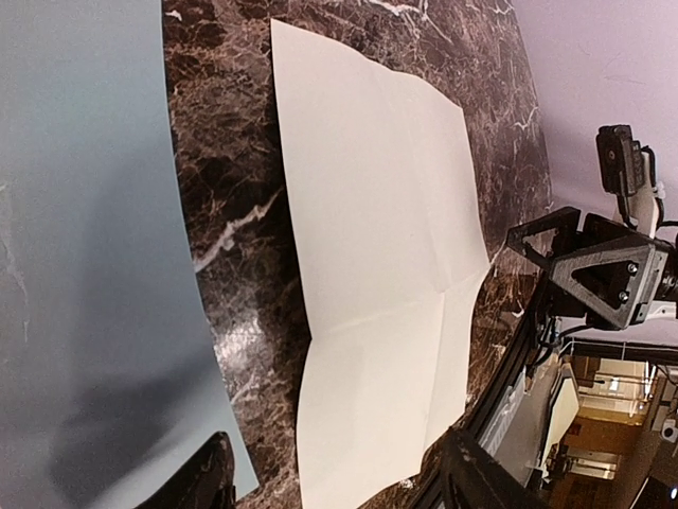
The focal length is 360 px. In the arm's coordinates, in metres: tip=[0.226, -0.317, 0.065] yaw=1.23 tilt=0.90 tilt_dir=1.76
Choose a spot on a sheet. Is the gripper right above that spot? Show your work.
Sheet: at (394, 264)
Going straight down, the gripper lands at: (242, 402)
Offset right in the picture ≈ 0.089 m
Offset up in the picture ≈ 0.049 m
Picture right, in the arm's axes = (cos(yaw), sin(yaw)) = (cos(1.23), sin(1.23)) = (0.334, 0.942)
Picture up, in the arm's axes = (-sin(yaw), cos(yaw)) = (-0.942, 0.334)
Move = offset right × picture right + offset up × picture up = 0.089 × (0.334, 0.942) + 0.049 × (-0.942, 0.334) = (-0.016, 0.100) m
New position = tip + move = (0.226, -0.317) + (-0.016, 0.100) = (0.210, -0.217) m
Distance to move = √((-0.016)² + 0.100²) = 0.101 m
Lined up (within 0.02 m)? 0.101 ≥ 0.02, so no
